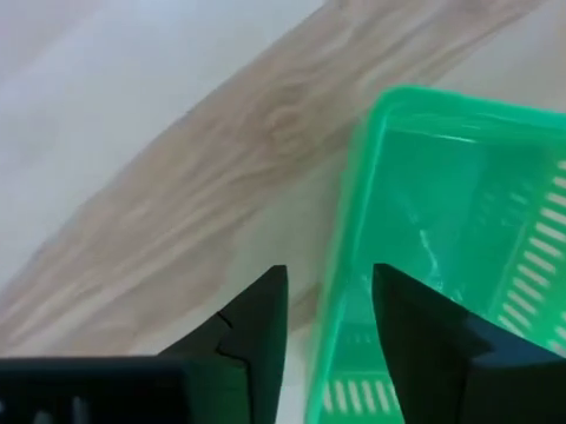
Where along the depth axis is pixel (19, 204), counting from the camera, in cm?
About 15.1 centimetres

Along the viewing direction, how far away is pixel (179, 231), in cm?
About 16.1 centimetres

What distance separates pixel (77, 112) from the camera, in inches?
About 5.6 inches

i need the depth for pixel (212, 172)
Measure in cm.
About 15.3 centimetres

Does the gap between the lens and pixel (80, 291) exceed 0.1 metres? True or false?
True

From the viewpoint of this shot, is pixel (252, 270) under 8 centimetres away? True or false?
False

